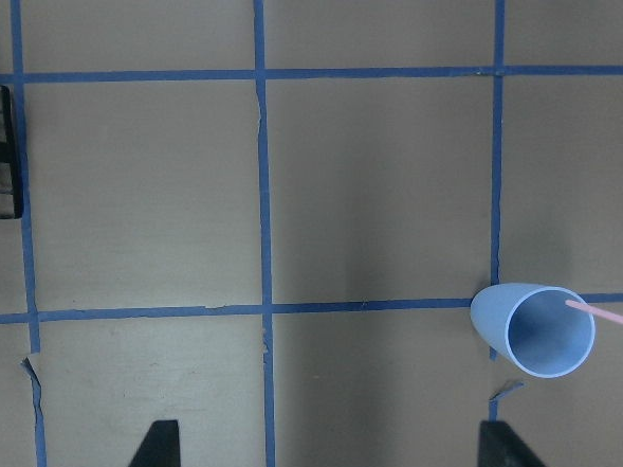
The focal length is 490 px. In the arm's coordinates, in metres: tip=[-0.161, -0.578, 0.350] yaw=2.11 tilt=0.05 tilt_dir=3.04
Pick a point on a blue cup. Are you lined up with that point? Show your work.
Blue cup: at (525, 322)
Spot straight below the gripper: (289, 288)
Offset right in the picture ≈ 0.245 m
Offset up in the picture ≈ -0.036 m
Picture right, in the arm's axes = (cos(yaw), sin(yaw)) = (cos(2.11), sin(2.11)) = (-0.513, 0.858)
Picture up, in the arm's axes = (-sin(yaw), cos(yaw)) = (-0.858, -0.513)
Move = offset right * picture right + offset up * picture up = 0.245 * (-0.513, 0.858) + (-0.036) * (-0.858, -0.513) = (-0.095, 0.229) m
Target = tip + move = (-0.161, -0.578) + (-0.095, 0.229) = (-0.256, -0.349) m
Distance to move = sqrt((-0.095)^2 + 0.229^2) = 0.248 m
Lined up (within 0.02 m)? 0.248 >= 0.02, so no
